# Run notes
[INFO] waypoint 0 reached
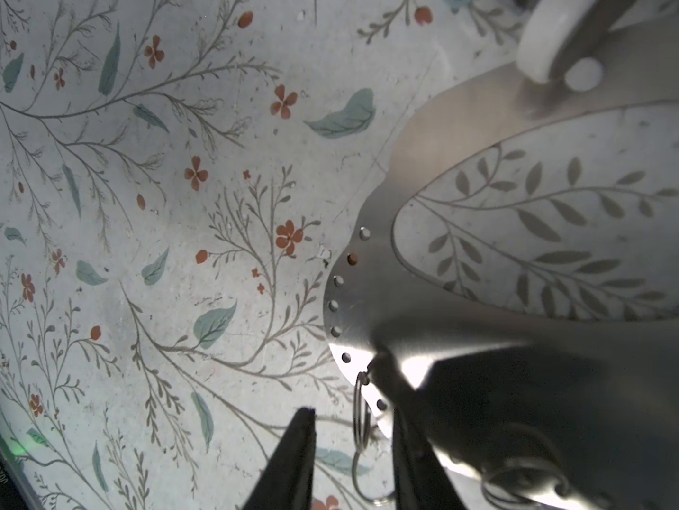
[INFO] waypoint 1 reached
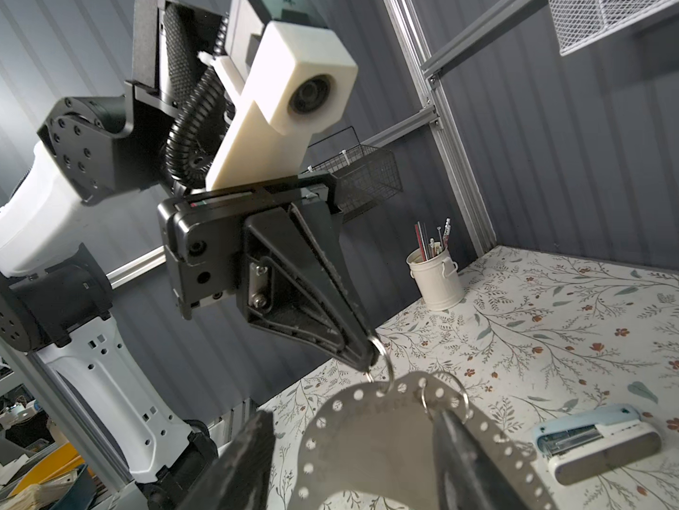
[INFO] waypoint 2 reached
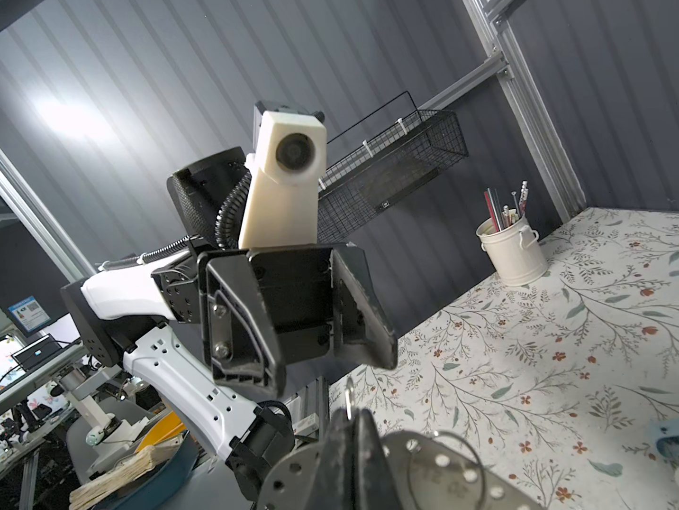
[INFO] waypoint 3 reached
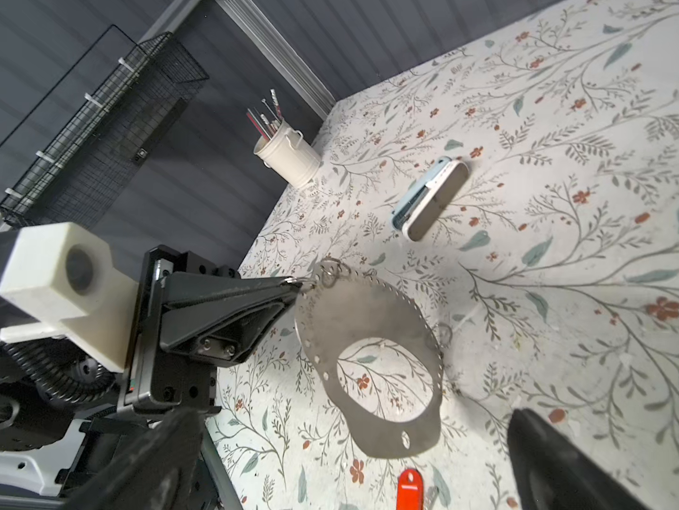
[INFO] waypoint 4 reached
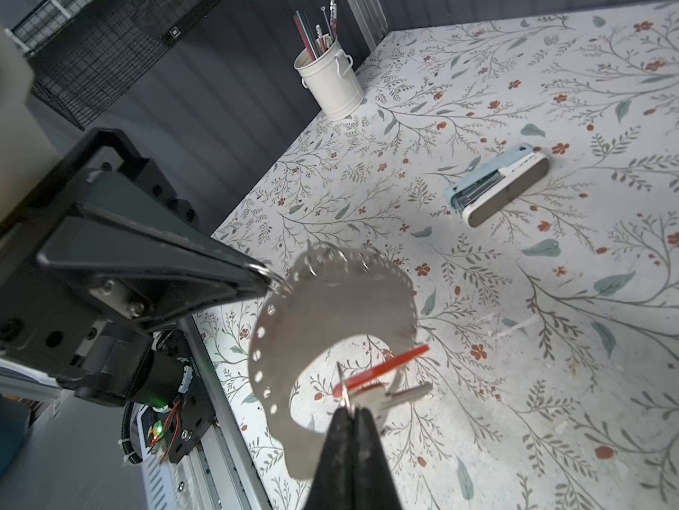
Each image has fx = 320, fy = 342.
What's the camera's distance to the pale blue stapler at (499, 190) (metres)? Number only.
0.328
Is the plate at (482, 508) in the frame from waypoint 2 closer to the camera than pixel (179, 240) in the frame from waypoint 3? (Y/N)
Y
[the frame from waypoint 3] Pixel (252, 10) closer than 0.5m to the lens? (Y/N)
N
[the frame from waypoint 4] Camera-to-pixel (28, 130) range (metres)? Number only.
0.125
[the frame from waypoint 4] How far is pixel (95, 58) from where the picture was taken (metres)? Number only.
0.517
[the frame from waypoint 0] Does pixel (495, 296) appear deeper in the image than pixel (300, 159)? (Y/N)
N
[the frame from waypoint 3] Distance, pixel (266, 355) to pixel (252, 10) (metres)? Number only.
0.732
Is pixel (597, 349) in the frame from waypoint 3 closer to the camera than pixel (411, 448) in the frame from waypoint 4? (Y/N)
Y
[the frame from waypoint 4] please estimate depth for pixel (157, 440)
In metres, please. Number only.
0.436
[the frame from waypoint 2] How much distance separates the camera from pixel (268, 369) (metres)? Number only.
0.129
